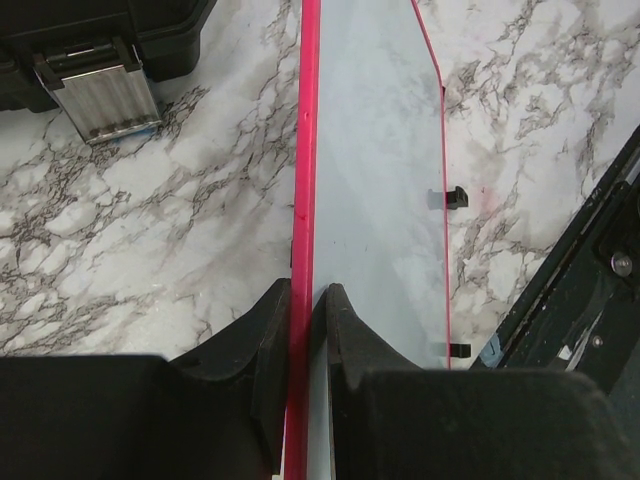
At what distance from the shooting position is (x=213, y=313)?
1.119 ft

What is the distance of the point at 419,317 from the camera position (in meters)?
0.270

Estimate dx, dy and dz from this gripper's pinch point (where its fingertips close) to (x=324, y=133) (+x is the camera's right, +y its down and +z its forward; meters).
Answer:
(0.007, -0.062, 0.001)

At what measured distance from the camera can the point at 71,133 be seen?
0.331 metres

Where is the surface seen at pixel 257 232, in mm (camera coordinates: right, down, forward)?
(-60, -11, 360)

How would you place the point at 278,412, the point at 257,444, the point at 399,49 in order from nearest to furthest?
1. the point at 257,444
2. the point at 278,412
3. the point at 399,49

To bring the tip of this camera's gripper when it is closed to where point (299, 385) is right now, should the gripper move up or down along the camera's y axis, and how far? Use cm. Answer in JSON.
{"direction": "down", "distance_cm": 2.4}

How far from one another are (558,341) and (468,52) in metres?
0.341

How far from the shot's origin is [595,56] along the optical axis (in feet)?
1.628

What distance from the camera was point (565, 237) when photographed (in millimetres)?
449

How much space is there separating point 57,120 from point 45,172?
0.154 ft

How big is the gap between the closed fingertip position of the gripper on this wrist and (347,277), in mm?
22

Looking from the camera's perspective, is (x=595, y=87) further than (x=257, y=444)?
Yes

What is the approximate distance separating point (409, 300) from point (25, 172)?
0.322 meters

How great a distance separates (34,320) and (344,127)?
297mm

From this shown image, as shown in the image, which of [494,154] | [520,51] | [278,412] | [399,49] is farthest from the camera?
[520,51]

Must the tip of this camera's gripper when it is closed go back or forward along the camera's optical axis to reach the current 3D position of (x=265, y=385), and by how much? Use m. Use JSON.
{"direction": "back", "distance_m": 0.070}

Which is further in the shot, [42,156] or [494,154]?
[494,154]

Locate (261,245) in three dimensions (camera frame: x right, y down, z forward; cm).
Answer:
(-5.6, 0.1, 35.9)

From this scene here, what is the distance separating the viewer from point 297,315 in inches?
4.99

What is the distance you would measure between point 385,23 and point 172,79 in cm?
21.4

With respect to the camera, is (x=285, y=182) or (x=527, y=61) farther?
(x=527, y=61)

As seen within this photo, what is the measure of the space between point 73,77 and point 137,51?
0.150ft

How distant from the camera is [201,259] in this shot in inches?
13.55

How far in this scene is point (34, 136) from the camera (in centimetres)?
32.4

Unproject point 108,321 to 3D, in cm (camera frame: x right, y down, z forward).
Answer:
(-17.6, 6.3, 32.0)

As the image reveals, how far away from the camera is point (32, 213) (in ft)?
1.038
